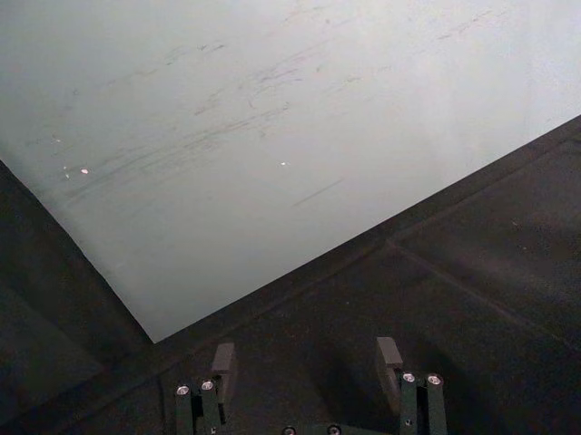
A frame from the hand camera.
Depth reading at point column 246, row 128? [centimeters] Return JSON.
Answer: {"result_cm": 68.2}
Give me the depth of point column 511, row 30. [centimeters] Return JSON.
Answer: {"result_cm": 81.6}
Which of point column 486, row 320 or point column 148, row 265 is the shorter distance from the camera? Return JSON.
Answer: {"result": "point column 486, row 320"}
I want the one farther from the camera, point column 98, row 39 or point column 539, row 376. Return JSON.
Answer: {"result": "point column 98, row 39"}
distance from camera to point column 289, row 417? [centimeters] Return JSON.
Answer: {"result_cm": 27.2}
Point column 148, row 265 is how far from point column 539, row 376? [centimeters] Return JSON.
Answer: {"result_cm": 64.7}
